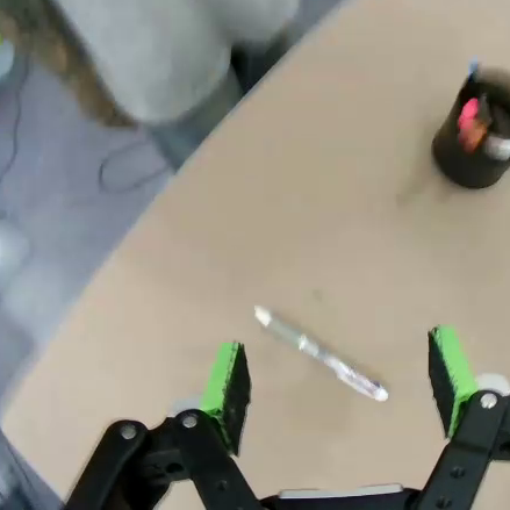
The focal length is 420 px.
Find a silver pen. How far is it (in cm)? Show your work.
Pixel: (321, 354)
Edge pixels: (254, 311), (386, 399)
Size in the image = √((386 − 254)² + (399 − 311)²) = 159 px
Physical size ≈ 14.4 cm
Distance = focal length × physical size / size in the image = 420 × 14.4 / 159 = 38.0 cm
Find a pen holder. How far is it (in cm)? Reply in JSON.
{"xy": [489, 127], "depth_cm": 31.5}
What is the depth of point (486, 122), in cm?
30.7
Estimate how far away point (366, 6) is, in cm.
46.4
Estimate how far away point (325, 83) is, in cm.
43.6
